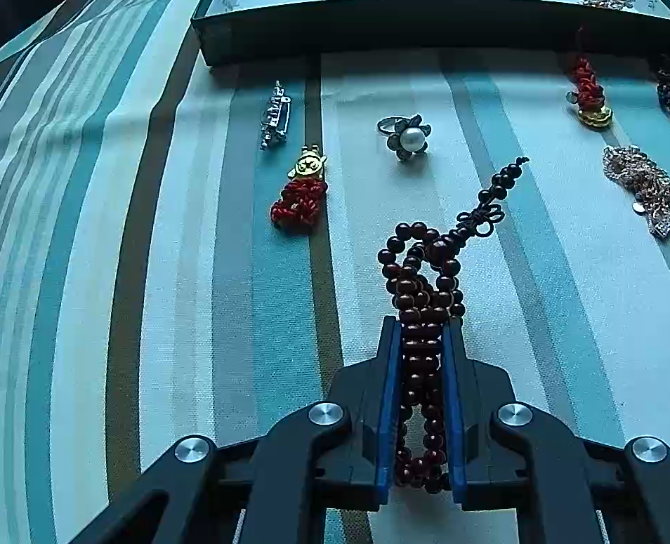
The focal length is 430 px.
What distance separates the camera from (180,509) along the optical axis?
5.8cm

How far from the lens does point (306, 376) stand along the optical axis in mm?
149

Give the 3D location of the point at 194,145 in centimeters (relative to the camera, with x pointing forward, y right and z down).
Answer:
(20.8, -7.4, -6.2)

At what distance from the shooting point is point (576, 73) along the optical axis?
0.192m

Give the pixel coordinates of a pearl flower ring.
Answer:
[409, 135]

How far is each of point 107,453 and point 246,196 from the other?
12.5cm

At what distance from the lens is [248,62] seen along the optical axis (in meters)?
0.236

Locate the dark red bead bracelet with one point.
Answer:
(426, 278)

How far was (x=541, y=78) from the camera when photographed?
205mm

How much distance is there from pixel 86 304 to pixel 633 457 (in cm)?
20.1

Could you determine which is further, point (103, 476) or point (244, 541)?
point (103, 476)

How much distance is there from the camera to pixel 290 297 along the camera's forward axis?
0.164 meters

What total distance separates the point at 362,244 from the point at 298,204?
30 millimetres

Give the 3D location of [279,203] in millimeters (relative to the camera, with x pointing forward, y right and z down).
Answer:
(173, -23, -27)

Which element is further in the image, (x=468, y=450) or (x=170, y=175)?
(x=170, y=175)

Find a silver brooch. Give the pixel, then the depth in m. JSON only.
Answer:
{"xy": [275, 116], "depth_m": 0.197}

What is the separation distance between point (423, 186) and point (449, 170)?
0.048 ft

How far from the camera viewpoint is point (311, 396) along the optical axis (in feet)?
0.478

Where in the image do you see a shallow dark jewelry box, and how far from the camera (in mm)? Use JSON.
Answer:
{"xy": [444, 22], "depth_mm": 208}

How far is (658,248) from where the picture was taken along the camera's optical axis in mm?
151

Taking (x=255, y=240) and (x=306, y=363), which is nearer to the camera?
(x=306, y=363)
